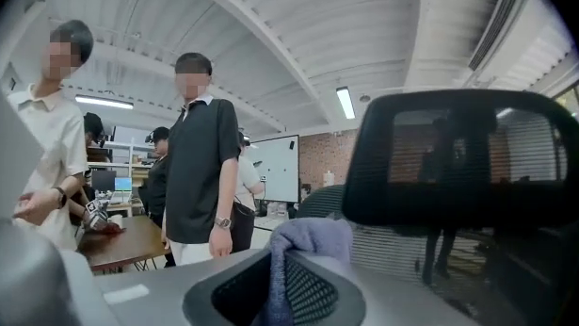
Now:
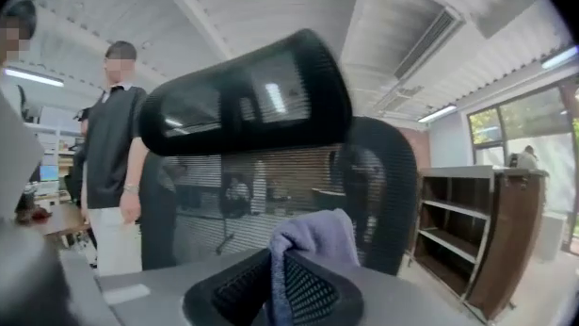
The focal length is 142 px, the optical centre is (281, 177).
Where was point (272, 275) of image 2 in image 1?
on the gripper
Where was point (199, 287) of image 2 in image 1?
on the gripper
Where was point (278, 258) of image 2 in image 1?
on the gripper
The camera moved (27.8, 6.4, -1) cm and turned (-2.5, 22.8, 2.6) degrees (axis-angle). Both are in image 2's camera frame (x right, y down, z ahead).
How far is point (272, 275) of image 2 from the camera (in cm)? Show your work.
In image 1: it moves with the camera, so can't triangulate
Depth ~ 9.2 cm
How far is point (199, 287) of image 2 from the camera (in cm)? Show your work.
In image 1: it moves with the camera, so can't triangulate
Depth ~ 5.0 cm
